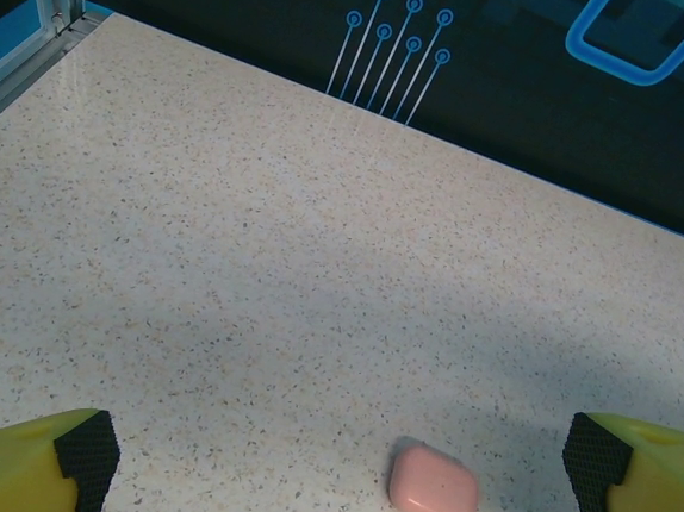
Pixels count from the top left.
depth at the pink case seen at (431,488) (metres): 0.293
the point at (57,438) / the pink case seen at (431,488) distance (metres): 0.271
camera range to the point at (311,505) (metres): 0.281
